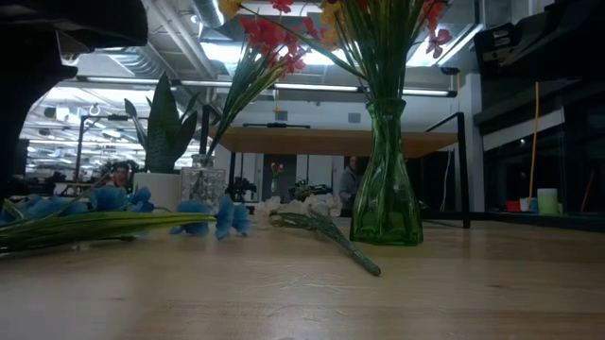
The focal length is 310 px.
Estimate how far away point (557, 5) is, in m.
0.28
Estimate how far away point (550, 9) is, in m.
0.28
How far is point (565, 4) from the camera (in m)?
0.28
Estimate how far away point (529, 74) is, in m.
0.24
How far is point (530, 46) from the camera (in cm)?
25.3
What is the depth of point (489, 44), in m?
0.34
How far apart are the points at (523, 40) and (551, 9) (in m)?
0.05
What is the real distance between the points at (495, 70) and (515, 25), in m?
0.05
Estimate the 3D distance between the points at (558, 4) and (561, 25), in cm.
2.3
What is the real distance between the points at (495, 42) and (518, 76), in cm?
12.3
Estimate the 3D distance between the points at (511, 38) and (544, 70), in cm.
10.1
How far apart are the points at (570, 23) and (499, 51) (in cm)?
8.5
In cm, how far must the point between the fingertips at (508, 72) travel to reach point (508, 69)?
0.3
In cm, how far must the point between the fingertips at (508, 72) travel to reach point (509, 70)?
0.4
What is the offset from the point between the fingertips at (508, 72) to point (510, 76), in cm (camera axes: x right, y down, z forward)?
0.1, 0.4, -0.2
